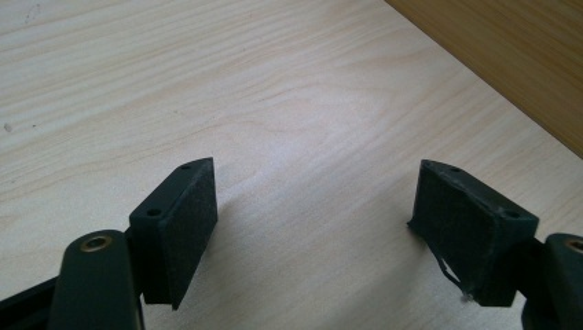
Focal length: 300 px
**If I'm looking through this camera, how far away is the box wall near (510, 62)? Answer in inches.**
About 4.8 inches.

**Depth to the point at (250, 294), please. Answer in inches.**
The camera is 3.7 inches from the point at (250, 294).

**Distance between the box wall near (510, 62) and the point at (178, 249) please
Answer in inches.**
It comes to 5.6 inches.

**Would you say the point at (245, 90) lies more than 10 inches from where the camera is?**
No.

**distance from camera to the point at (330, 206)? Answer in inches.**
Approximately 4.2 inches.

